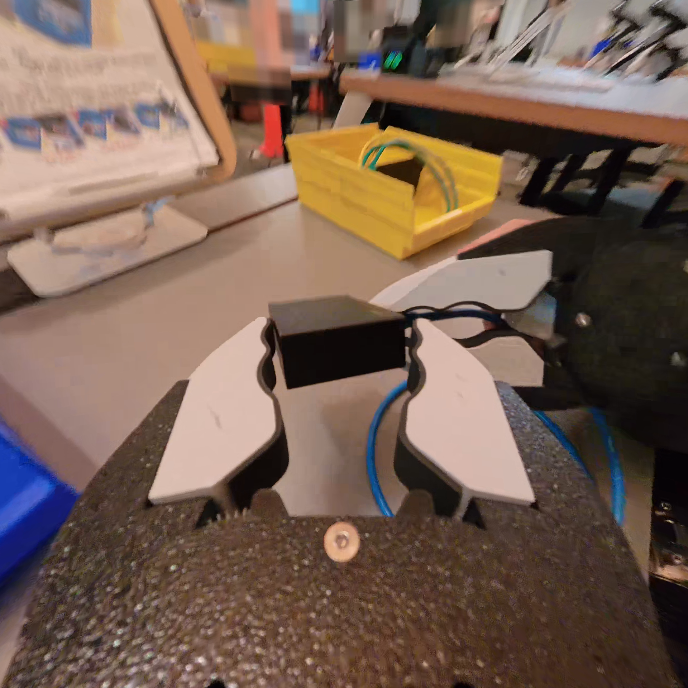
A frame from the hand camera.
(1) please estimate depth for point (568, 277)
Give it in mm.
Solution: 137 millimetres
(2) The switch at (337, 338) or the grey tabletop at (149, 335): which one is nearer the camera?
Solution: The switch
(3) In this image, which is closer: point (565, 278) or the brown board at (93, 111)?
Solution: Point (565, 278)
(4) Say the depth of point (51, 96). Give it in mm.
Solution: 275 millimetres
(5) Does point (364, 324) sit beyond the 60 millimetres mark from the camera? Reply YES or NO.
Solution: YES
